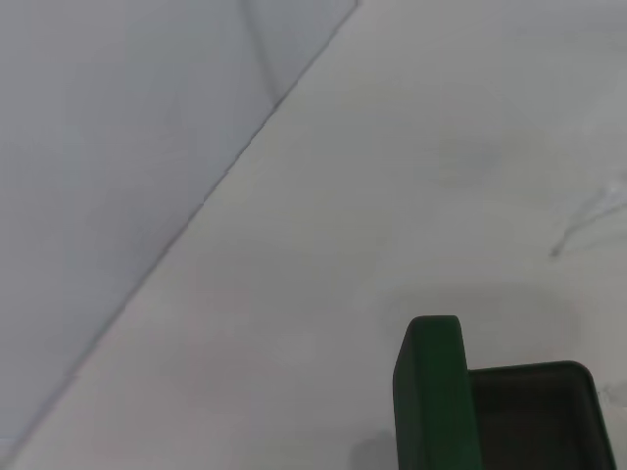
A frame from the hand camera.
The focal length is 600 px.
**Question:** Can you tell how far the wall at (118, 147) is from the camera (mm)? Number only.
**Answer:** 360

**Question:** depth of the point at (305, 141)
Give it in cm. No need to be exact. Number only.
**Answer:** 47

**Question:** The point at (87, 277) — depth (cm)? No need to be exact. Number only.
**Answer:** 37

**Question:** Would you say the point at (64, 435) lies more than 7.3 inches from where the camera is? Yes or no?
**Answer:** Yes

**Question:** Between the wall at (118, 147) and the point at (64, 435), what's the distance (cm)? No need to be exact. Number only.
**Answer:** 17

